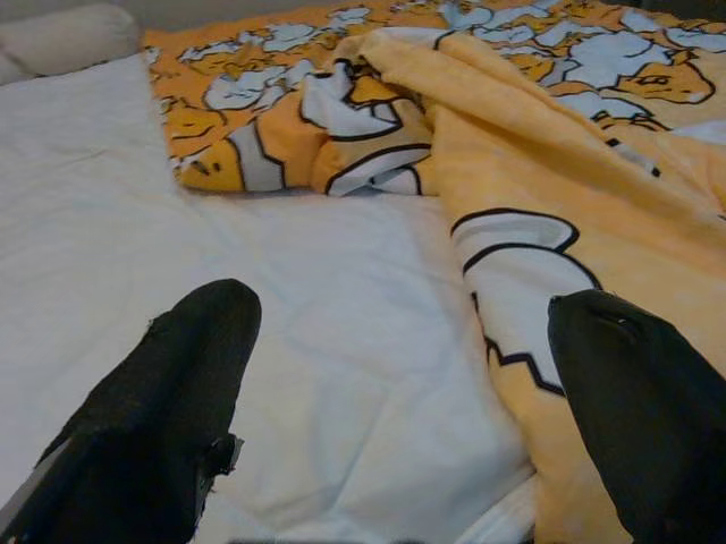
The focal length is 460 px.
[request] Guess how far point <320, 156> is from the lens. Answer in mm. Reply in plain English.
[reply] Somewhere near 460 mm.
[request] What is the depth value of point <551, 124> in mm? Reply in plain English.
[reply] It's roughly 356 mm from the lens.
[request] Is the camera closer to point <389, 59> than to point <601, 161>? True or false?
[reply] false
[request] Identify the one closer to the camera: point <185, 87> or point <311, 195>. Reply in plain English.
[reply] Point <311, 195>, I think.
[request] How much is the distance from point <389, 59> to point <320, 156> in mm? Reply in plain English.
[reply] Roughly 120 mm in a straight line.
